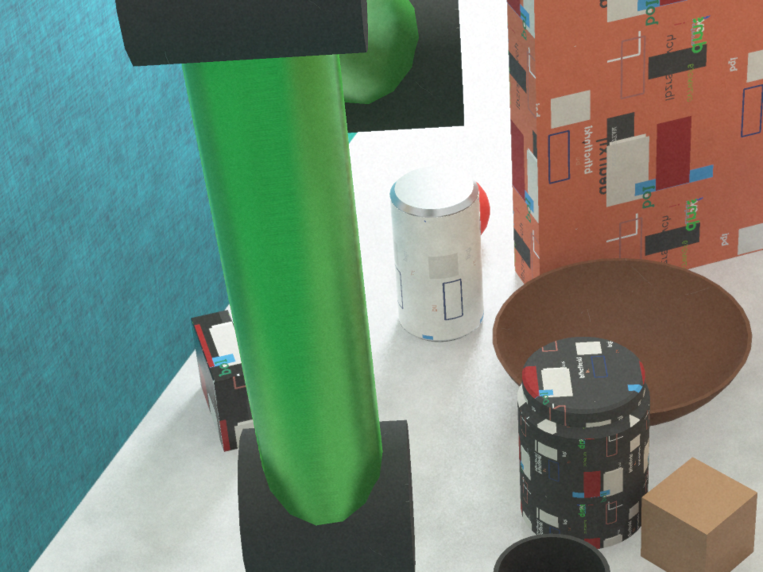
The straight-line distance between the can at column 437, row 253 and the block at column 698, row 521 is thirty-one centimetres.
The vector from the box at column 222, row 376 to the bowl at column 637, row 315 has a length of thirty-three centimetres.
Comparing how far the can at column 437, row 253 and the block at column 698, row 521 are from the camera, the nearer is the block.
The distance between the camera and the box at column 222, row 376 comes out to one hundred thirty-five centimetres.
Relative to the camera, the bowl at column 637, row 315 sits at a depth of one hundred forty-five centimetres.
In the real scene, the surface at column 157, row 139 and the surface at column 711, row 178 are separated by fifty-seven centimetres, point to point.
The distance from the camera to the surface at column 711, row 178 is one hundred forty-eight centimetres.
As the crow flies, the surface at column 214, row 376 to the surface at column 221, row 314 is seven centimetres.
